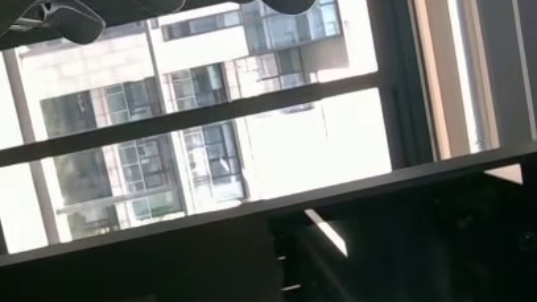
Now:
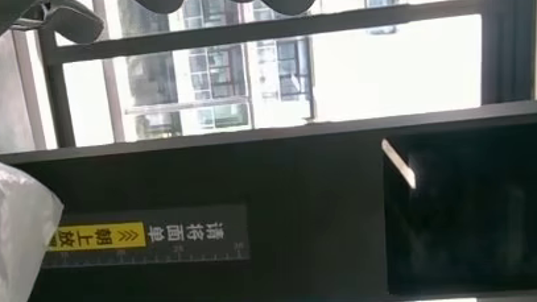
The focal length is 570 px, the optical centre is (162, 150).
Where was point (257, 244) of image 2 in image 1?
out of view
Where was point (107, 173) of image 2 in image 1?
[23, 279]
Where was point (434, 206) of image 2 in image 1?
[324, 275]
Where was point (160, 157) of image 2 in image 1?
[77, 257]
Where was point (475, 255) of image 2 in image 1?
out of view
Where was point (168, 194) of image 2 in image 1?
[81, 294]
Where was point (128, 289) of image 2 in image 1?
out of view
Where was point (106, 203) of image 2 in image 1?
out of view
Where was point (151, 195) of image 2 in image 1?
[65, 297]
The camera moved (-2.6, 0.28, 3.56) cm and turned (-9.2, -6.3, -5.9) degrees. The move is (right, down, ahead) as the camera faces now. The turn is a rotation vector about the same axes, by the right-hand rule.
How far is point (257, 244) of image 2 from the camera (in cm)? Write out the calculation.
In image 1: out of view, so can't triangulate
Depth ≈ 43.1 cm
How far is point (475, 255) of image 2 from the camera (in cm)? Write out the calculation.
In image 1: out of view, so can't triangulate
Depth ≈ 41.0 cm
